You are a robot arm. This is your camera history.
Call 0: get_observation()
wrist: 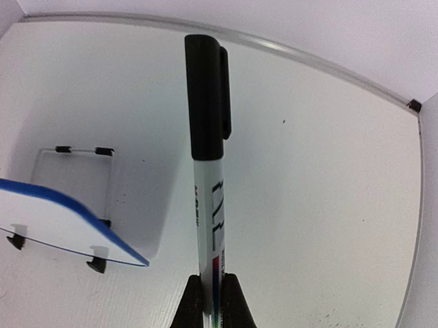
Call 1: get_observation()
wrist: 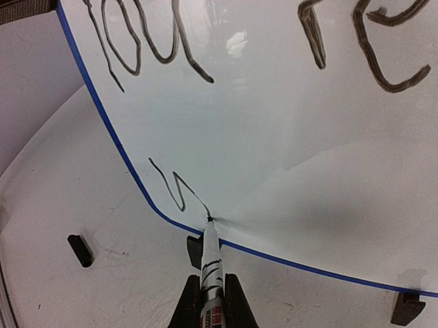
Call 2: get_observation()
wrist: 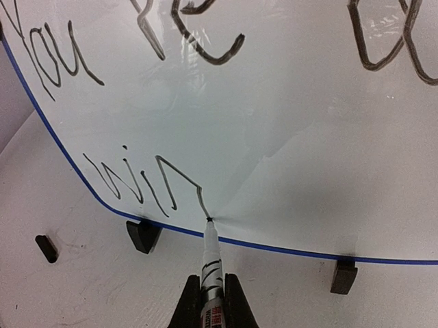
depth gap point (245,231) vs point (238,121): 5.8 cm
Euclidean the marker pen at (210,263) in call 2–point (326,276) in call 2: 10.0 cm
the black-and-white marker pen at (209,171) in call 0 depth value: 7.5 cm
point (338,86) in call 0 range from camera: 36.5 cm
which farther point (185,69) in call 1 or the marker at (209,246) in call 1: the marker at (209,246) in call 1
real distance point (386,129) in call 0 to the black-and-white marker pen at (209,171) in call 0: 41.9 cm
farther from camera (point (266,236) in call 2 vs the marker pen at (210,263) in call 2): point (266,236) in call 2
